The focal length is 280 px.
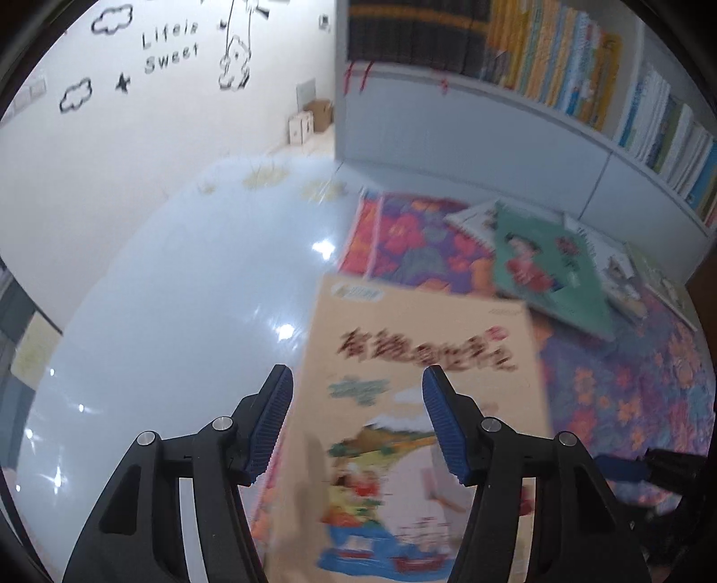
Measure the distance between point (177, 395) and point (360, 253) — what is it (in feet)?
0.738

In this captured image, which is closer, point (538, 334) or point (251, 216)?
point (538, 334)

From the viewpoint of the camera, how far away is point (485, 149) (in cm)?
37.2

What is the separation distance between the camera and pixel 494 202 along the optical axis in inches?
14.95

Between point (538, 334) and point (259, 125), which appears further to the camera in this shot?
point (259, 125)

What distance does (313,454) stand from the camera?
131mm

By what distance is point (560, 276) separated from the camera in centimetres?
25.6

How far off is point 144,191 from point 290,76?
1826 mm

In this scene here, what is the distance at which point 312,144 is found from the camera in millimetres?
2421

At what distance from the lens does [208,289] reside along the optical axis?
10.40 inches

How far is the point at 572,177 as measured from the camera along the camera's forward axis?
346 millimetres

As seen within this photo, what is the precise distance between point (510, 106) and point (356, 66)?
0.804ft

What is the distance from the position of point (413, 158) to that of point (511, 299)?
30.4 centimetres

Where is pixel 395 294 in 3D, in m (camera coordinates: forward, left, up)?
(0.196, -0.028, 0.003)

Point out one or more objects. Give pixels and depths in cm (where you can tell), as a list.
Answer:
- white bookshelf (624, 82)
- tan picture book (421, 358): 16.8 cm
- flowered rug (628, 394)
- green book (546, 269): 26.2 cm

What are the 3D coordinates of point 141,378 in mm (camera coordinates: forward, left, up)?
(194, 202, -75)

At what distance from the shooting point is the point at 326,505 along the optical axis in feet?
0.374

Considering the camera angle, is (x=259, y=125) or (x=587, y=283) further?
(x=259, y=125)
